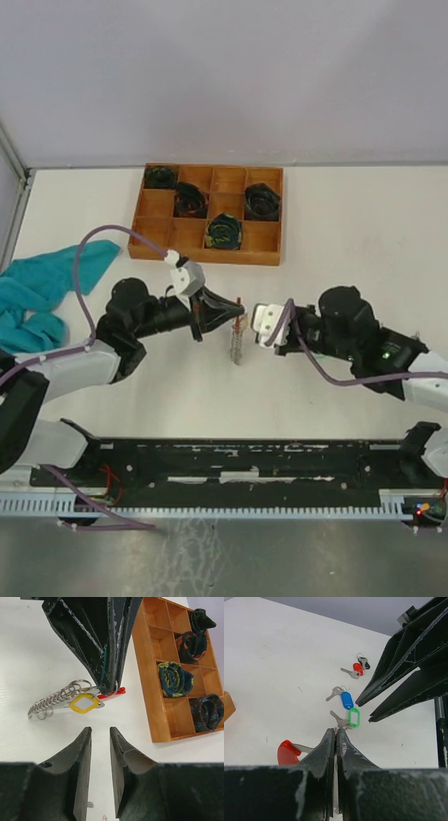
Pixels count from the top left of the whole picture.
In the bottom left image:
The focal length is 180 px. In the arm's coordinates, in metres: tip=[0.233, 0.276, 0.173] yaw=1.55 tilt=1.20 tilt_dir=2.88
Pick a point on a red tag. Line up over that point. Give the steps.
Red tag: at (115, 692)
Going straight down, the gripper lands at: (47, 742)
Gap right in the image ≈ 0.011 m
Gap up in the image ≈ 0.032 m
Image right, in the arm's axes = (cos(yaw), sin(yaw)) = (cos(1.55), sin(1.55)) = (0.021, 1.000)
Image up, in the arm's axes = (-sin(yaw), cos(yaw)) = (-1.000, 0.021)
Move = gap right × image right + gap up × image up = 0.011 × (0.021, 1.000) + 0.032 × (-1.000, 0.021) = (-0.032, 0.012) m
Target = tip + move = (0.233, 0.276) + (-0.032, 0.012) = (0.201, 0.288) m
Distance to move = √((-0.032)² + 0.012²) = 0.034 m
Lined up before the move (within 0.02 m)? 0.034 ≥ 0.02, so no
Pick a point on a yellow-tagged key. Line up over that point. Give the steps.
Yellow-tagged key: at (82, 703)
Going straight down, the gripper lands at: (47, 742)
Gap right in the image ≈ -0.001 m
Gap up in the image ≈ 0.031 m
Image right, in the arm's axes = (cos(yaw), sin(yaw)) = (cos(1.55), sin(1.55)) = (0.021, 1.000)
Image up, in the arm's axes = (-sin(yaw), cos(yaw)) = (-1.000, 0.021)
Move = gap right × image right + gap up × image up = -0.001 × (0.021, 1.000) + 0.031 × (-1.000, 0.021) = (-0.031, 0.000) m
Target = tip + move = (0.233, 0.276) + (-0.031, 0.000) = (0.202, 0.276) m
Distance to move = √((-0.031)² + 0.000²) = 0.031 m
Lined up before the move (within 0.02 m)? 0.031 ≥ 0.02, so no
